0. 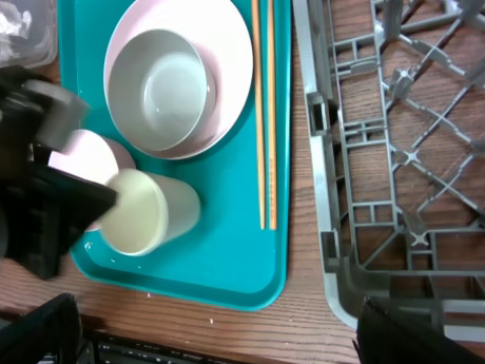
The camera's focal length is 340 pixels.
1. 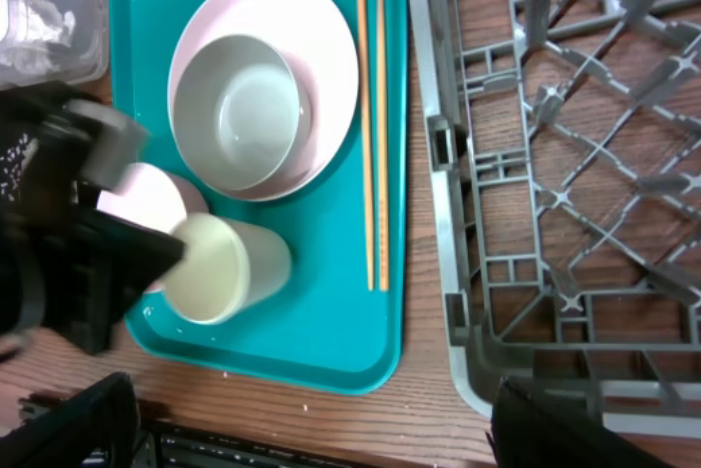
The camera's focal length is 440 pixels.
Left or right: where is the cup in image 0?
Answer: left
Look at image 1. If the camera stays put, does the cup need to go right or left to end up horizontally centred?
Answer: right
